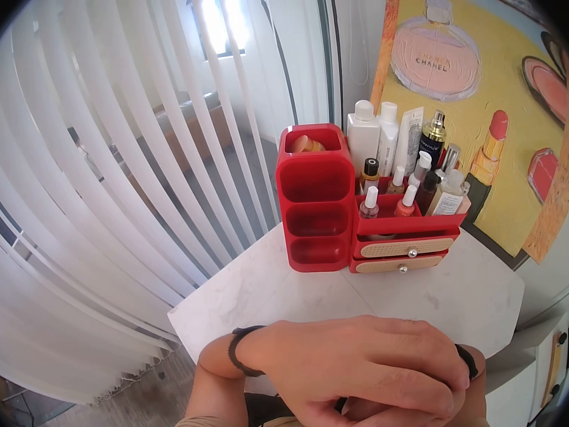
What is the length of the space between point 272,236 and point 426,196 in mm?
356

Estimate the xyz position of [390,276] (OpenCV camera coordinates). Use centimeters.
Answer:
(23.4, 13.6, 42.6)

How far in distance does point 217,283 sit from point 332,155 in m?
0.37

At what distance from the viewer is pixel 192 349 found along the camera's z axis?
14.35 inches

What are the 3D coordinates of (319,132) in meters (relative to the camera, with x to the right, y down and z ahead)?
(0.062, -0.143, 0.366)

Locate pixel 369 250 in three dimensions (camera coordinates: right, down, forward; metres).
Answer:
(0.147, 0.063, 0.354)

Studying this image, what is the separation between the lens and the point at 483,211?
0.55 meters

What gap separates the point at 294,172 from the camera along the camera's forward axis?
0.34 m

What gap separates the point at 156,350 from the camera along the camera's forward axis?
0.95m

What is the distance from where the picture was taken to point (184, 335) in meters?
0.39

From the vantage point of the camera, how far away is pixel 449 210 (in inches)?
11.41

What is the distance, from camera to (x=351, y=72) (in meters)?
0.91

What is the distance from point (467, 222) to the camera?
0.61m

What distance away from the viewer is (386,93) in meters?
0.72
